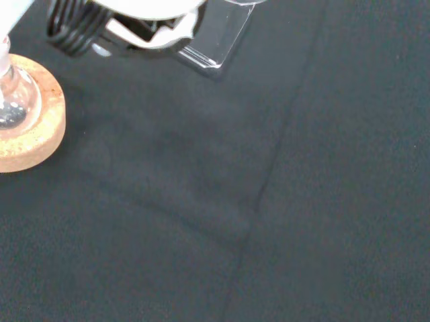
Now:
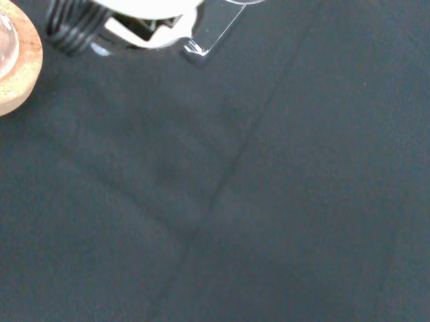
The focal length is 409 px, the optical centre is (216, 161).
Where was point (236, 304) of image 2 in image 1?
[306, 307]
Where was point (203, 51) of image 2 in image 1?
[218, 64]
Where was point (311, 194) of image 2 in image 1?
[363, 179]
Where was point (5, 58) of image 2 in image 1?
[31, 108]
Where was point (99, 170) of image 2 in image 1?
[138, 195]
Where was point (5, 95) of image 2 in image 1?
[36, 141]
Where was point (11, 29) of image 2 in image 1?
[31, 82]
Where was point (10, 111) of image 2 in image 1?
[48, 156]
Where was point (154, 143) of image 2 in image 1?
[187, 159]
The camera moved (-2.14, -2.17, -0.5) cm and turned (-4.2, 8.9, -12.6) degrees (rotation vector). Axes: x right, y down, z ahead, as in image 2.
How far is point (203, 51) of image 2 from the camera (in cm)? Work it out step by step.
Same point in image 1: (218, 64)
Lens distortion: small
With the camera's turn undone = (218, 64) rotated by (4.2, -8.9, 12.6) degrees = (179, 27)
Parallax in x = 179 - 203 = -24 px
Pixels from centre = 179 - 216 = -37 px
Depth = (focal length * move right - pixels from centre * move ahead) / parallax = (409 * (-2.14) - (-37) * (-0.5)) / (-24) = (-875.26 - 18.5) / (-24) = -893.76 / (-24) = 37.2 cm
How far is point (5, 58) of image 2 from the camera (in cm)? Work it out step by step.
Same point in image 1: (31, 108)
Lens distortion: small
With the camera's turn undone = (31, 108) rotated by (4.2, -8.9, 12.6) degrees = (-34, 20)
Parallax in x = -34 - 5 = -39 px
Pixels from centre = -34 - 216 = -250 px
Depth = (focal length * move right - pixels from centre * move ahead) / parallax = (409 * (-2.14) - (-250) * (-0.5)) / (-39) = (-875.26 - 125) / (-39) = -1000.26 / (-39) = 25.6 cm
